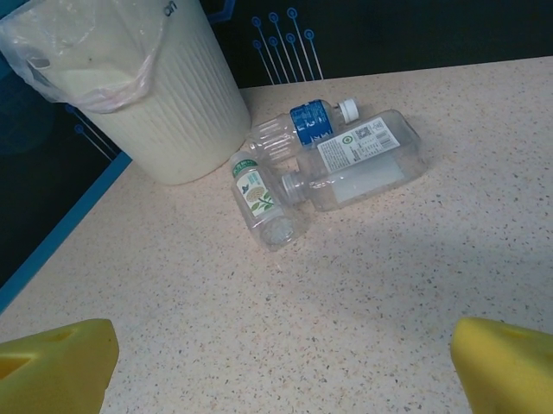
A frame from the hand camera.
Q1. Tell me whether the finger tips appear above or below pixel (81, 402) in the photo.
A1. above

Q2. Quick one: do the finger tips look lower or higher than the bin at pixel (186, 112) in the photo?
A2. lower

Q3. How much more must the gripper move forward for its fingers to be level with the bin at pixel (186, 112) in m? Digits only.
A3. 0.425

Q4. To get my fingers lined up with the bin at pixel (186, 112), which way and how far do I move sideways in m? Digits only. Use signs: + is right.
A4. -0.134

